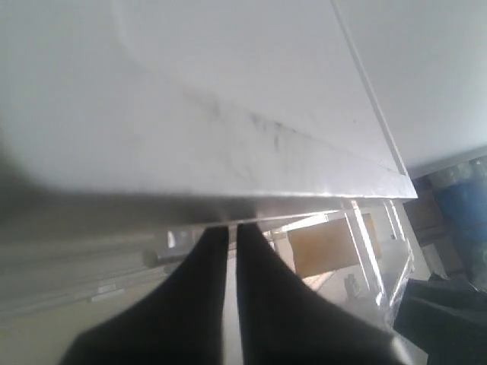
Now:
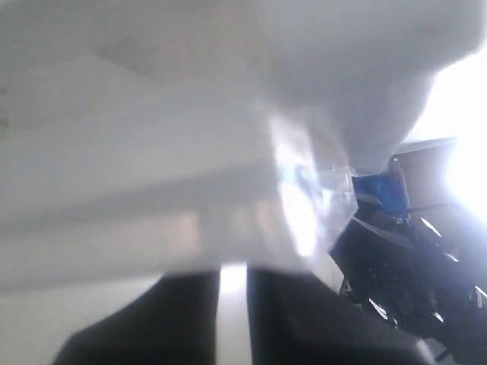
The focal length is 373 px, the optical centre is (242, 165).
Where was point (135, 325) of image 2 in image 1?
on the gripper
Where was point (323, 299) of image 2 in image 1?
on the gripper
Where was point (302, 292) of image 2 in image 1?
on the gripper
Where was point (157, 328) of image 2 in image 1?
on the gripper
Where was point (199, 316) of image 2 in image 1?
on the gripper
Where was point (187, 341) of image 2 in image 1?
on the gripper
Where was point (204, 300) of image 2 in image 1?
on the gripper
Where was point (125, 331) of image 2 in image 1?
on the gripper
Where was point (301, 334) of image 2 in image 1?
on the gripper
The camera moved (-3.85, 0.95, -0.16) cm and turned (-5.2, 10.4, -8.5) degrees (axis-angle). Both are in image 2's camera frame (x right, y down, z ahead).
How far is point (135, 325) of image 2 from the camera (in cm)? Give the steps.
Match in image 1: it moves with the camera, so can't triangulate
Estimated depth ≈ 5.9 cm
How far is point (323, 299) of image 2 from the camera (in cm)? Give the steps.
Match in image 1: it moves with the camera, so can't triangulate
Estimated depth ≈ 7.3 cm
